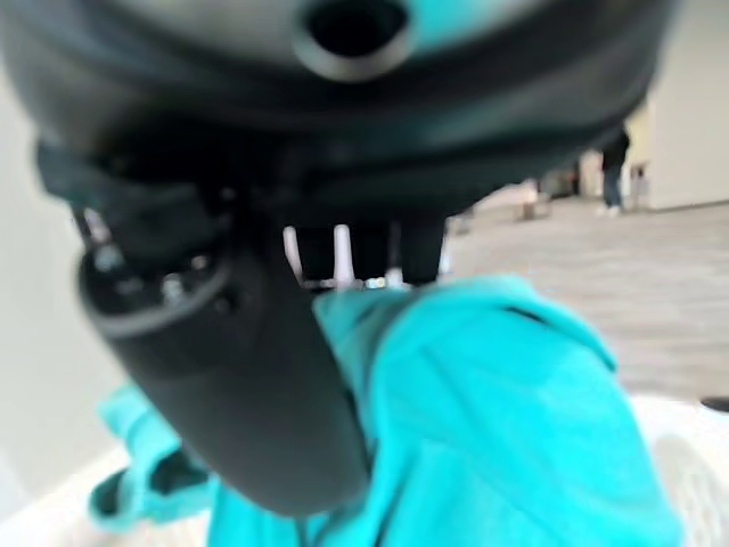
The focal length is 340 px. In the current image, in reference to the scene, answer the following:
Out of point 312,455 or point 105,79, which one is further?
point 312,455

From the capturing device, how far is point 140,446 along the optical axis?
134 millimetres

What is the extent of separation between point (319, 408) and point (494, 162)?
57mm

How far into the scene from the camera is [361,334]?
0.319 feet

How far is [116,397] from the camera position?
0.155 meters

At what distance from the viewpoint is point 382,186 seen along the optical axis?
0.063 meters

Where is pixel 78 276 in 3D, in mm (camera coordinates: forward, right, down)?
(52, -43, -1)

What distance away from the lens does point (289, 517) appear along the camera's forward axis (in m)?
0.083

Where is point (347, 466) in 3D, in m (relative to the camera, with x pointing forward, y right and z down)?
(0.080, -0.004, 0.042)

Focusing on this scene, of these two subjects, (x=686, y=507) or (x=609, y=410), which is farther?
(x=686, y=507)

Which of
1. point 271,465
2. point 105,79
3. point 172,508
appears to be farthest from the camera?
point 172,508

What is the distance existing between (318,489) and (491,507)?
0.141ft

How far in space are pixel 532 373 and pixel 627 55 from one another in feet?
0.240

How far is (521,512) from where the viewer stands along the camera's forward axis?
84mm

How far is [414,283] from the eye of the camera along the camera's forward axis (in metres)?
0.117

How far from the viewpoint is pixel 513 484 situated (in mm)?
85

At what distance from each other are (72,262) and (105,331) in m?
0.243

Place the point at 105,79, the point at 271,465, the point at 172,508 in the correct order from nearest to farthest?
the point at 105,79, the point at 271,465, the point at 172,508

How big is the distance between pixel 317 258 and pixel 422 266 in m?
0.036

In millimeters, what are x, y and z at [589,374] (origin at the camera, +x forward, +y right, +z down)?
(96, 63, 25)

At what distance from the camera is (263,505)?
0.255 feet

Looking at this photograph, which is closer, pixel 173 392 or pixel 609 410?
pixel 173 392

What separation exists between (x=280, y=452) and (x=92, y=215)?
5.3 centimetres
